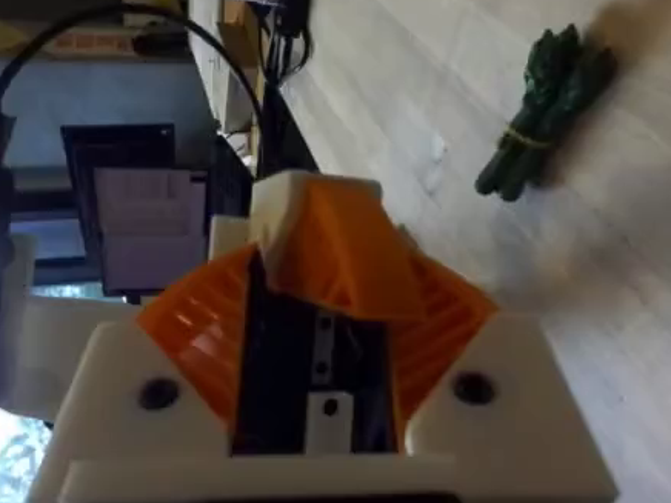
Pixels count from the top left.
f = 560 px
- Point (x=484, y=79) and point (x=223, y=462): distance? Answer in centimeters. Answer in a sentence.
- Between point (x=484, y=79) and point (x=223, y=462), the distance is 32.4 centimeters.
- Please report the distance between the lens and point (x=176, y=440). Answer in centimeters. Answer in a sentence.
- Along the camera's viewing axis, point (x=176, y=440) is 10.3 centimeters out.
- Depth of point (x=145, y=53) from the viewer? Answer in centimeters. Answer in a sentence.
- Point (x=145, y=53) appears at a camera distance of 283.1 centimeters.
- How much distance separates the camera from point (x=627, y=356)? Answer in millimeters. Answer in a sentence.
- The range from the camera to point (x=627, y=356) is 271 millimeters.
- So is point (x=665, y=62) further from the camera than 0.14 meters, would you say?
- Yes.
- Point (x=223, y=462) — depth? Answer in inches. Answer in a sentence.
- Relative to the camera, point (x=223, y=462) sits at a depth of 3.7 inches.
